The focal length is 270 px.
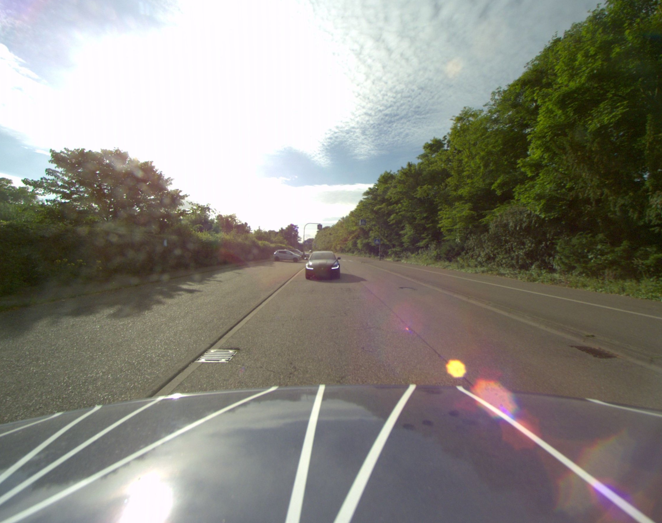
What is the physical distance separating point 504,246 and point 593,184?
797 cm

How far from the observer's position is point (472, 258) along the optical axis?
812 inches

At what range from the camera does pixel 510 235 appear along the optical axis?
47.3 ft

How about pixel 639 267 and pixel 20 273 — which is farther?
pixel 639 267

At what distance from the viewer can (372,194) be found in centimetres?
3968

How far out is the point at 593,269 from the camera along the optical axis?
1014 cm

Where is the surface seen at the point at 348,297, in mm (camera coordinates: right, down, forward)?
(632, 1374, 10283)

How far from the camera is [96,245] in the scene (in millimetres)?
10117

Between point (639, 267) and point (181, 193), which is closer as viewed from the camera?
point (639, 267)

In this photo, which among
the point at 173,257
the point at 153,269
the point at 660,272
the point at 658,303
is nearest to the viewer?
the point at 658,303

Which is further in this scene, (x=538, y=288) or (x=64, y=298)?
(x=538, y=288)

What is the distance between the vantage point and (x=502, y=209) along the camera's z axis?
20123 mm

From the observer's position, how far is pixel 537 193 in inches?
493

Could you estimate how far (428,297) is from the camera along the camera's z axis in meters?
11.1

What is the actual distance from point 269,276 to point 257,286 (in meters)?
4.25

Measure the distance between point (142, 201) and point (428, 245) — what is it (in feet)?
90.5

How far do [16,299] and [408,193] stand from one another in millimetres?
29773

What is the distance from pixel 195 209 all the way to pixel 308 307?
29.5m

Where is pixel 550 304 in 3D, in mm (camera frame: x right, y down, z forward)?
(7014, 1379, 8889)

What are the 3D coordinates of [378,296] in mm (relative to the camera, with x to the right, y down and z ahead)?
(1842, 1366, 10697)

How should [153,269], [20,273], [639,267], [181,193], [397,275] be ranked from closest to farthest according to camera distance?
[20,273]
[639,267]
[153,269]
[397,275]
[181,193]

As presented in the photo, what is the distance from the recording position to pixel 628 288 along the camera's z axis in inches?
367

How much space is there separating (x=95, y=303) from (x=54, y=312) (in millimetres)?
1222
